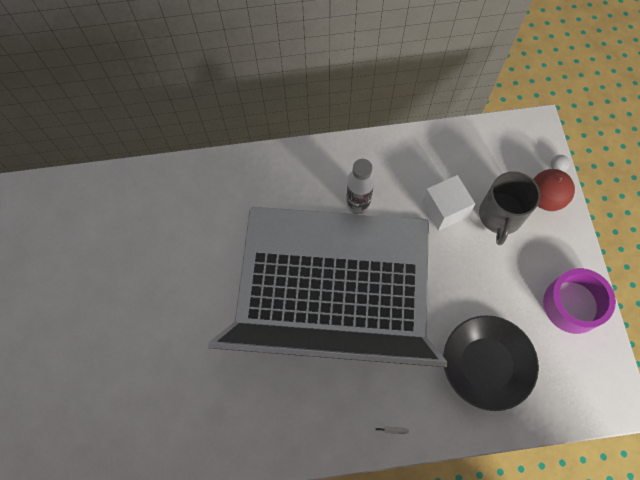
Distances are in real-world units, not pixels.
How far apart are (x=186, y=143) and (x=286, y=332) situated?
0.759m

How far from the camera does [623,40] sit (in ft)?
6.684

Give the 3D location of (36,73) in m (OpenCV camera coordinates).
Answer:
(-0.550, -0.323, 1.183)

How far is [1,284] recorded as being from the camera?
1.007m

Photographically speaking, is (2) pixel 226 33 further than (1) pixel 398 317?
Yes

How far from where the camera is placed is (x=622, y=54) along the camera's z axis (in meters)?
2.018

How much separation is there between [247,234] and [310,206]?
11.9 cm

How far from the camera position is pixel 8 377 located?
0.954 metres

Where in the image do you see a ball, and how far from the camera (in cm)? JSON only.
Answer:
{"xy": [560, 162], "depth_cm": 104.1}

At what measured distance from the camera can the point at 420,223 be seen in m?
1.024

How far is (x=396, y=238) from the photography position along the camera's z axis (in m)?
1.015

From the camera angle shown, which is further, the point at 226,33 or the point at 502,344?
the point at 226,33

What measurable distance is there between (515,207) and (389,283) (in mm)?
260

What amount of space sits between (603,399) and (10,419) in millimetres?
908

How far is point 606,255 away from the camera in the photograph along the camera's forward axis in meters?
1.776

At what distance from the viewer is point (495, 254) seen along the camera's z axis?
101.6 centimetres

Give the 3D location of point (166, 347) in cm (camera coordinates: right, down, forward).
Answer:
(-24.4, 17.1, 96.8)

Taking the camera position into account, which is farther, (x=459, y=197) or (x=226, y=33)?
(x=226, y=33)
